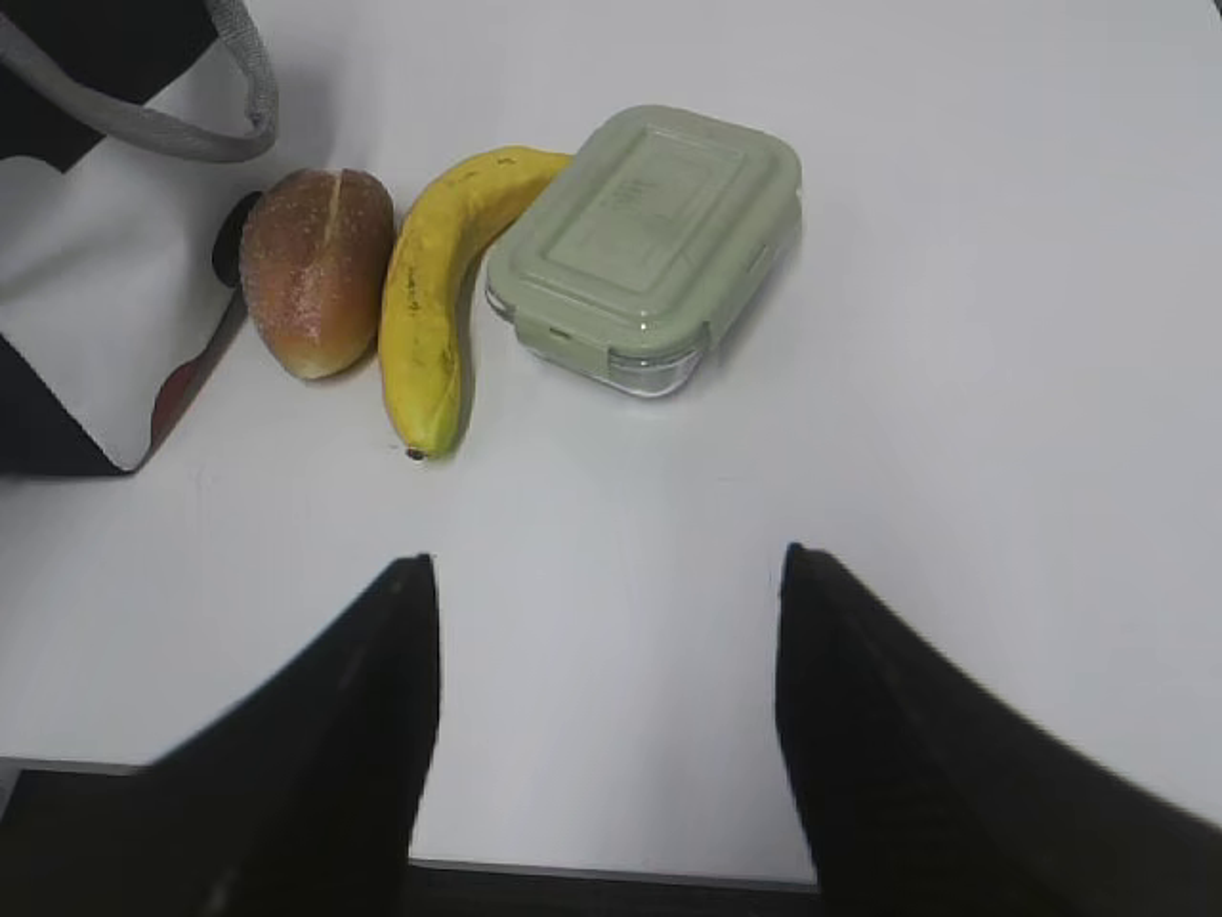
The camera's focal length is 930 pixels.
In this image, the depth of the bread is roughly 41.7 cm.
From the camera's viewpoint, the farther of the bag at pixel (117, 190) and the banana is the banana.
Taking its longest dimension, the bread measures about 9.7 cm.
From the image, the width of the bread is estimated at 6.1 cm.
